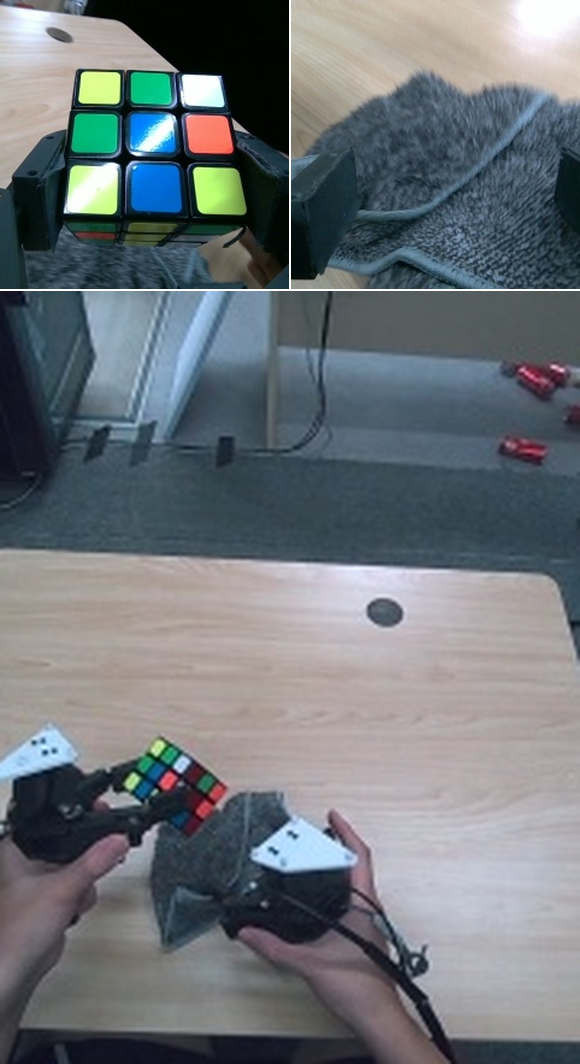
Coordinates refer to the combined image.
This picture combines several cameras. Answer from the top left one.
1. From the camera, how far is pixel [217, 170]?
Its depth is about 3.3 inches.
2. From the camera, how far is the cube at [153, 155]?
Its depth is about 3.4 inches.
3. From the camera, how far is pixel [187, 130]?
Its depth is about 3.6 inches.
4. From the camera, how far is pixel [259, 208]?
Its depth is about 3.0 inches.
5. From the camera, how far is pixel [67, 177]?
Its depth is about 3.1 inches.
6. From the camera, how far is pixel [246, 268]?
Its depth is about 11.3 inches.
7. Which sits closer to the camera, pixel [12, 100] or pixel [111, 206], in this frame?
Pretty sure it's pixel [111, 206].
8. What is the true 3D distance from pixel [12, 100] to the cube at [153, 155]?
I'd say 10.0 inches.
